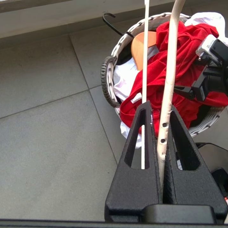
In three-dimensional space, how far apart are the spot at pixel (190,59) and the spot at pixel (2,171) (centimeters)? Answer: 74.5
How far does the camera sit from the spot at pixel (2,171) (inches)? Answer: 31.3
